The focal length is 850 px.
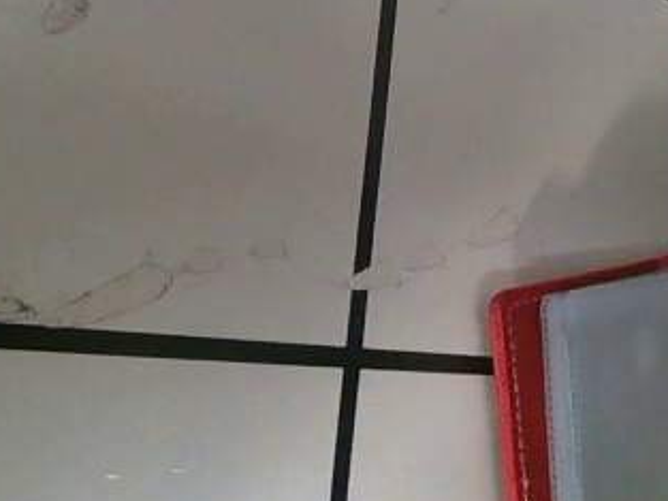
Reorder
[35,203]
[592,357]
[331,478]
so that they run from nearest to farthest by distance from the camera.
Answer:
1. [35,203]
2. [331,478]
3. [592,357]

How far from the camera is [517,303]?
18.0cm

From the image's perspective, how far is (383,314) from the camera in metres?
0.17

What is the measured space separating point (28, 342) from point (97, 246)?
0.02 metres

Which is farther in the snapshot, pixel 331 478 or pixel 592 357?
pixel 592 357

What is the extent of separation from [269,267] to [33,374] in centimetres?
4.4

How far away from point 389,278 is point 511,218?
36 mm

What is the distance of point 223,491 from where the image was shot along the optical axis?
0.15m

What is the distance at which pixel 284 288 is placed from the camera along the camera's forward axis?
0.15 meters

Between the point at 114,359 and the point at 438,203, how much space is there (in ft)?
0.24

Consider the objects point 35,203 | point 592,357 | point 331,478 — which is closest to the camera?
point 35,203

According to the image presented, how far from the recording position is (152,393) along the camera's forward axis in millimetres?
141

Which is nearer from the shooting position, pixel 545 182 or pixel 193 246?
pixel 193 246

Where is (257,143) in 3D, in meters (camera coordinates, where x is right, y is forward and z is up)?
(-0.014, 0.151, 0.019)

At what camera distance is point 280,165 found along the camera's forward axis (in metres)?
0.15

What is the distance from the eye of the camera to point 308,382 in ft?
0.52

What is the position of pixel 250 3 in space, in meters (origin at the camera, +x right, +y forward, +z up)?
(-0.015, 0.150, 0.045)

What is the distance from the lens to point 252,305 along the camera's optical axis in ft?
0.50

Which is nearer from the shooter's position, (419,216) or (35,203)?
(35,203)

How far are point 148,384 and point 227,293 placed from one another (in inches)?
0.80

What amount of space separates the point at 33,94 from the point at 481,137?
0.09m

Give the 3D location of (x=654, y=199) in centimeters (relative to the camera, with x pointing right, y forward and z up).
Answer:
(8.2, 21.4, 1.3)

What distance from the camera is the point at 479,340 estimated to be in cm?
18.1
